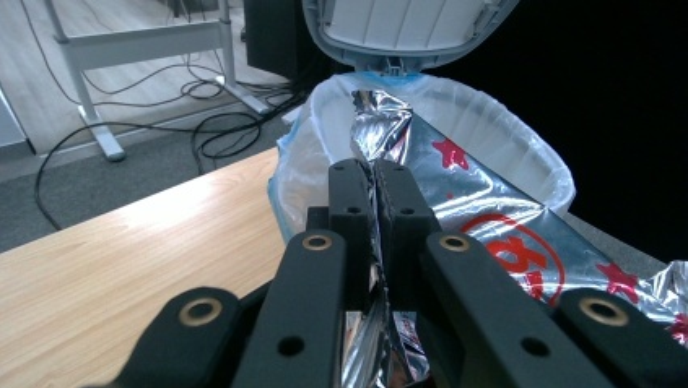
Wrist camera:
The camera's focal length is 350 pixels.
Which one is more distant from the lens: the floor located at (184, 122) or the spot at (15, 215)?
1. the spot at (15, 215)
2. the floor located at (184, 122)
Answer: 2. the floor located at (184, 122)
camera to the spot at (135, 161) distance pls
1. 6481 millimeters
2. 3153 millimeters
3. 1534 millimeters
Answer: 3. 1534 millimeters
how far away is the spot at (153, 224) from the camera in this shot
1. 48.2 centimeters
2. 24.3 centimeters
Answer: 1. 48.2 centimeters
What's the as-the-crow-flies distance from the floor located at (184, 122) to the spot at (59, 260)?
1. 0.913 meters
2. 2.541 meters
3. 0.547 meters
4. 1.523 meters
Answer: 4. 1.523 meters
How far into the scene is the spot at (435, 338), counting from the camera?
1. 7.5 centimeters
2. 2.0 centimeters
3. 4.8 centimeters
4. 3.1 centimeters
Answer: 1. 7.5 centimeters
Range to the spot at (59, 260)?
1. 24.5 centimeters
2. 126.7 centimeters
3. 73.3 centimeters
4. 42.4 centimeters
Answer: 4. 42.4 centimeters
